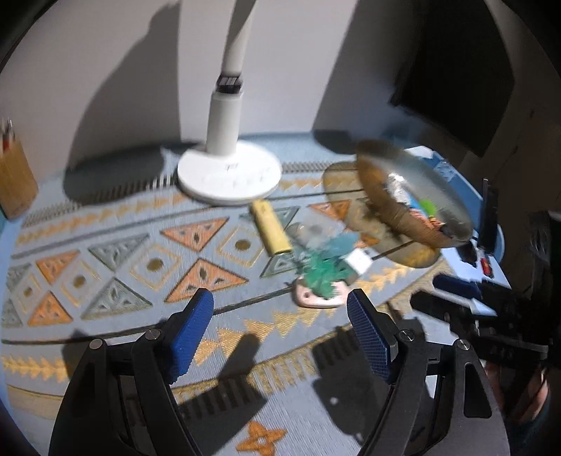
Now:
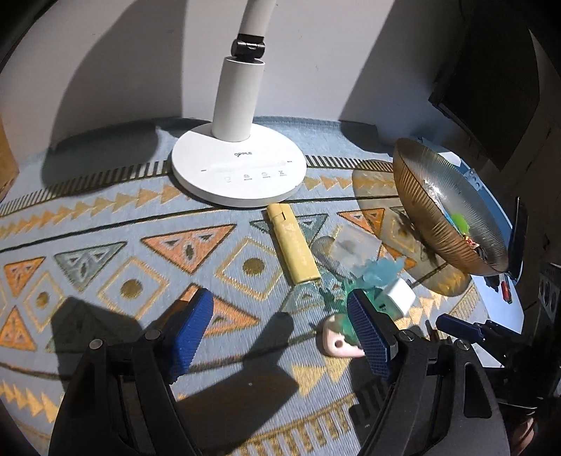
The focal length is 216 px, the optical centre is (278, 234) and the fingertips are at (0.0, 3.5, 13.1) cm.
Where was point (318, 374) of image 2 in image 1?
[293, 320]
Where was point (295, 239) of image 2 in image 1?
[272, 224]
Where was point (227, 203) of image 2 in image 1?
[221, 203]
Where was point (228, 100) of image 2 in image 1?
[217, 125]
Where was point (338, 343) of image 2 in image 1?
[306, 294]
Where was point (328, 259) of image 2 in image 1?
[299, 238]
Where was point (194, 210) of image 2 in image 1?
[198, 209]
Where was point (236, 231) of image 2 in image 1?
[229, 222]
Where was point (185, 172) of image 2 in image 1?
[188, 182]
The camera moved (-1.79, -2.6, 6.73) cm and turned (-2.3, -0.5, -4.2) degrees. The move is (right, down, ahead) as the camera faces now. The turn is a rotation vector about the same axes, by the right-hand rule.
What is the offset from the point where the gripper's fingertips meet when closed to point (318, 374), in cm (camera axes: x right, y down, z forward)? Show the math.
Same point in image 1: (293, 320)
Lens distortion: too large to triangulate
Depth: about 12.9 cm
Right of the camera: about 2.9 cm
Down from the camera: about 10.1 cm
From the fingertips = (right, down, depth) - fingertips = (2.9, 10.1, 12.9) - (0.0, 3.5, 13.1) = (2.9, 6.6, -0.2) cm
Would the fingertips close on that exact spot? no
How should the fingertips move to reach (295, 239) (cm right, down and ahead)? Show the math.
Same point in image 1: (272, 224)
Lens distortion: small
Without the rotation = (272, 224) rotated by (2.3, 0.5, 4.2) degrees = (275, 215)
Shift in y = 215 - 239 = -24 px
Pixels from centre = 215 - 234 = -19 px
Depth = (focal length * move down - pixels from centre * move ahead) / shift = (216 * (-2.6) - (-19) * 6.73) / (-24) = (-561.6 - (-127.87)) / (-24) = -433.73 / (-24) = 18.1 cm
Right of the camera = (x - centre x) * depth / focal length = (295 - 278) * 18.1 / 216 = 1.4 cm
Down from the camera = (y - centre y) * depth / focal length = (239 - 234) * 18.1 / 216 = 0.4 cm
From the fingertips = (right, down, depth) - fingertips = (1.4, 0.4, 18.1) - (0.0, 3.5, 13.1) = (1.4, -3.1, 5.0) cm
Would the fingertips close on that exact spot? no
